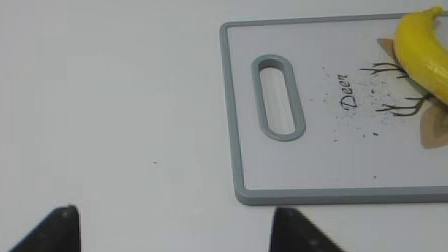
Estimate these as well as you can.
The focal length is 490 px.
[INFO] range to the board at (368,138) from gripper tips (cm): 35
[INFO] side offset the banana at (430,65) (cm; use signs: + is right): +23
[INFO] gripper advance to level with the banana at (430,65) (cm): 32
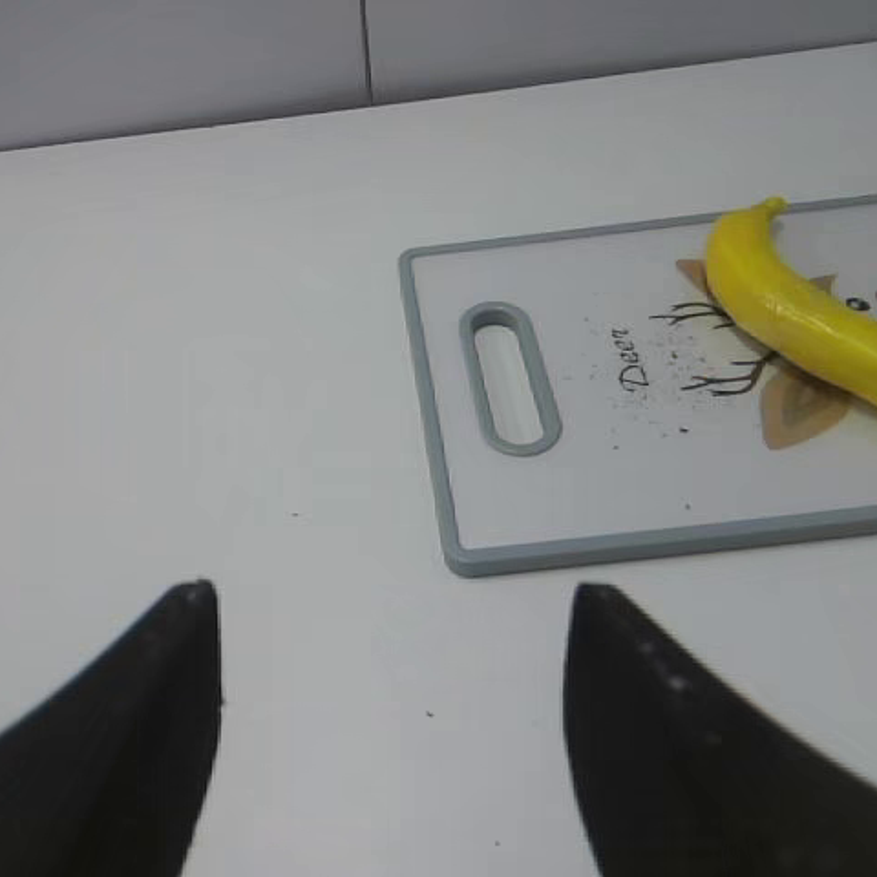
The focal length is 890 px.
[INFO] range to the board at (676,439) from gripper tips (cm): 34
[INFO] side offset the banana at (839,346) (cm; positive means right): +21
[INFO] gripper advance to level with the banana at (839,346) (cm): 31
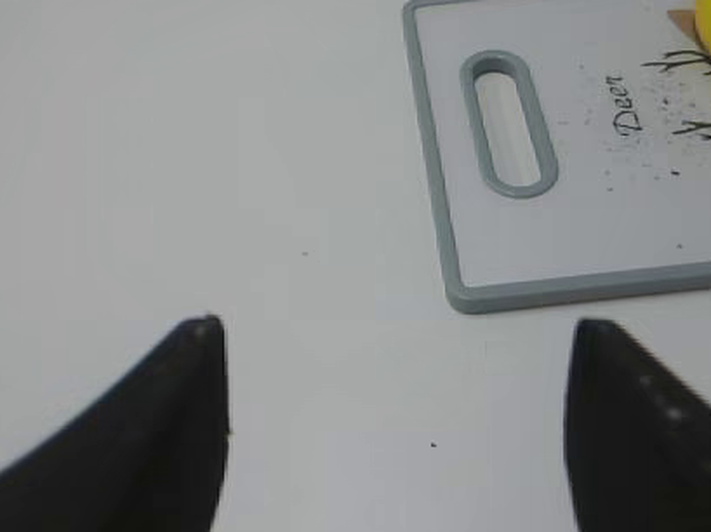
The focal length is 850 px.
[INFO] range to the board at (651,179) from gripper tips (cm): 34
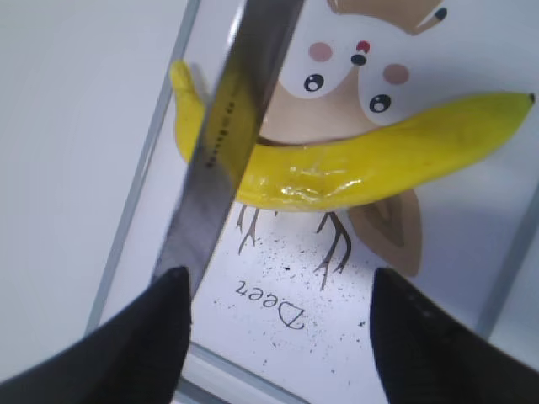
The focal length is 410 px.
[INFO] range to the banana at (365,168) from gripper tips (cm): 10
